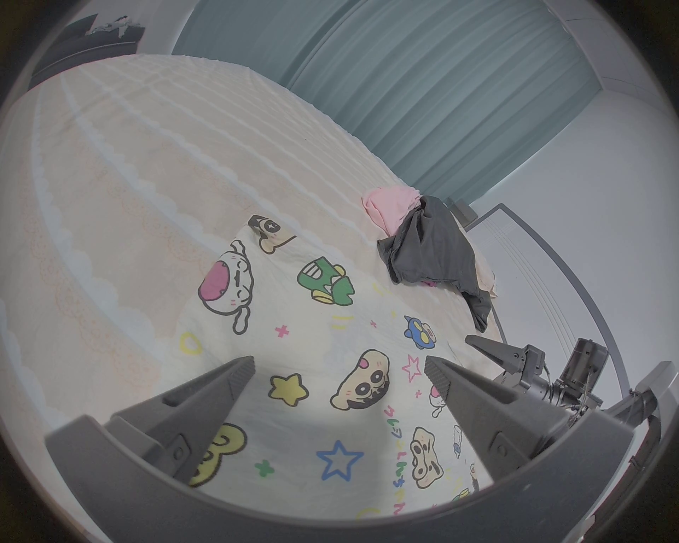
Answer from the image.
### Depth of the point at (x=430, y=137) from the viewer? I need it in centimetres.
106.0 centimetres

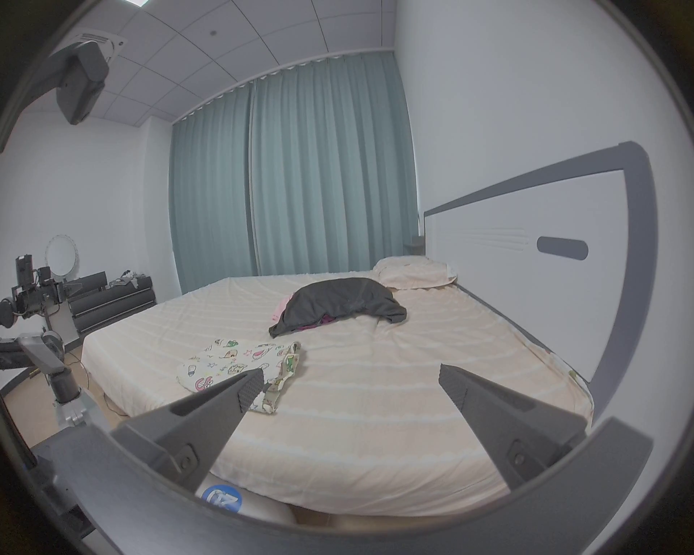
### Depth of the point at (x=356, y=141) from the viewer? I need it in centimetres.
158.5 centimetres

